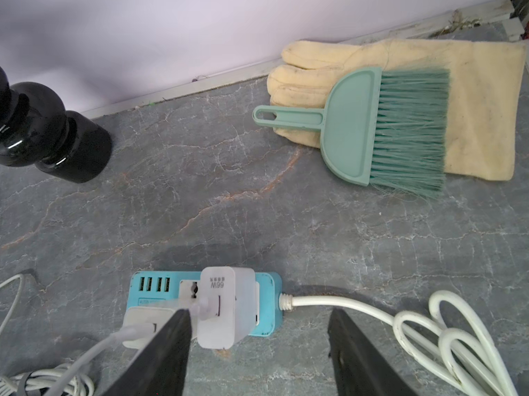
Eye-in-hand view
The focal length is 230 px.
To face the black plant pot @ [26, 128] head-on, the hand should translate 266 mm left and 30 mm up.
The gap from the gripper tips to the blue power strip @ [154, 286] is around 183 mm.
Only counting the approach direction, the black plant pot @ [26, 128] is forward of the fingertip plane by 207 mm.
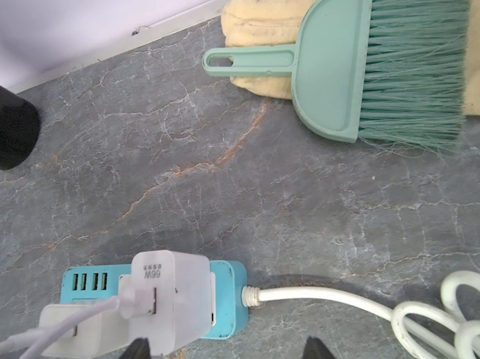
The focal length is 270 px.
The gap from the gripper tips to the blue power strip @ [91, 282] is around 167 mm.
